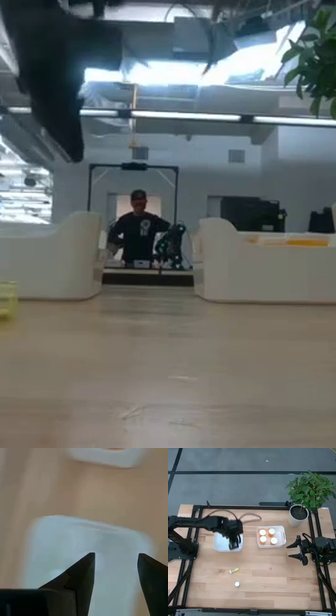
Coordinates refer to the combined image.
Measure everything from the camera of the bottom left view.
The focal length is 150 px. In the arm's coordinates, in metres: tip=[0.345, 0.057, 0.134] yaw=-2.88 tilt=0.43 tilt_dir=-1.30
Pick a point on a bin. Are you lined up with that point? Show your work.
Bin: pixel (69, 542)
Where the gripper would land: (110, 553)
Error right in the image: about -0.068 m
Error up in the image: about 0.018 m
Image right, in the arm's axes = (cos(yaw), sin(yaw)) = (cos(-2.88), sin(-2.88)) = (-0.966, -0.259)
Image up, in the arm's axes = (-sin(yaw), cos(yaw)) = (0.259, -0.966)
Move = error right * image right + error up * image up = -0.068 * (-0.966, -0.259) + 0.018 * (0.259, -0.966) = (0.070, 0.000) m
Goal = tip + move = (0.345, 0.057) + (0.070, 0.000) = (0.415, 0.057) m
Distance to move = sqrt(0.070^2 + 0.000^2) = 0.070 m
Lined up (within 0.02 m)? 0.070 >= 0.02, so no
